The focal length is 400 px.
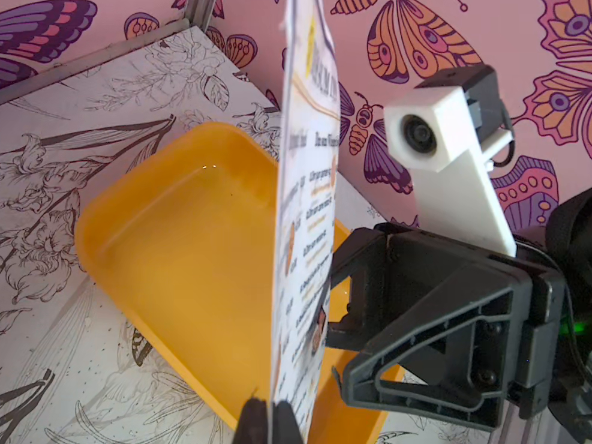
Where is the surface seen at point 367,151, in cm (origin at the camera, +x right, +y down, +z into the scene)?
(11.3, -10.9, 65.5)

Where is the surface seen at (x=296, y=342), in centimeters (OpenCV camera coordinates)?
(-0.1, 2.8, 10.2)

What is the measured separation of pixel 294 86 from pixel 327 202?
4.7 cm

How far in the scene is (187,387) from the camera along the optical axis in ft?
1.391

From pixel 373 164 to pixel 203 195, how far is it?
11.40 inches

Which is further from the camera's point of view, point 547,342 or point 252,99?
point 252,99

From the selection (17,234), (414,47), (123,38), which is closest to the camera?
(17,234)

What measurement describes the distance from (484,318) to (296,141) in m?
0.131

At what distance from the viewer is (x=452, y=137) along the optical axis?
17.8 centimetres

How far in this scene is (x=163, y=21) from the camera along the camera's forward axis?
64.5 centimetres

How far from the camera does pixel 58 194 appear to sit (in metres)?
0.445

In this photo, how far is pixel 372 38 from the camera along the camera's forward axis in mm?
549

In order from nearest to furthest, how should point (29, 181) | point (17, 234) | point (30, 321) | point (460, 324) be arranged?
1. point (460, 324)
2. point (30, 321)
3. point (17, 234)
4. point (29, 181)

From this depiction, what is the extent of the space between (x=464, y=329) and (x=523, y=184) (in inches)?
17.06

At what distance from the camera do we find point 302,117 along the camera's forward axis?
3.29 inches

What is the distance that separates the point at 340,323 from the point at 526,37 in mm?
398

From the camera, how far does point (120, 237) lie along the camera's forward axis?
1.474ft

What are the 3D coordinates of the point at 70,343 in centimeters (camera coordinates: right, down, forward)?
(-22.3, 11.1, 39.2)

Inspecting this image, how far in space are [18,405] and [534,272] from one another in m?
0.413

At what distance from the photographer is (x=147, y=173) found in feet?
1.432

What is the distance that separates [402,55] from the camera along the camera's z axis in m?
0.538

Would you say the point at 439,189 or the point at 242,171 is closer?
the point at 439,189

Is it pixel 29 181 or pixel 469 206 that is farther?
pixel 29 181
